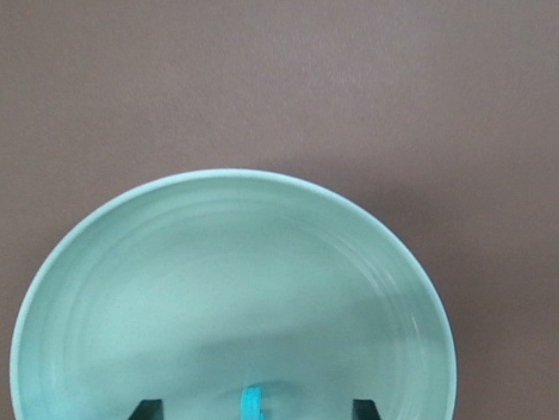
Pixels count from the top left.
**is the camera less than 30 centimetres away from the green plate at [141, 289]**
yes

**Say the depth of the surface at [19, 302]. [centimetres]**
22.0 centimetres, roughly.

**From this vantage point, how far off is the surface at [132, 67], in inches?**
It's roughly 8.2 inches from the lens.

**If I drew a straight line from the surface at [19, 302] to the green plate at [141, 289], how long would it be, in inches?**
~2.4 inches

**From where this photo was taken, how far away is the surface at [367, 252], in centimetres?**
That's 20.0 centimetres.

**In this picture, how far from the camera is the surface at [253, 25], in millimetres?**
It's roughly 206 millimetres from the lens.

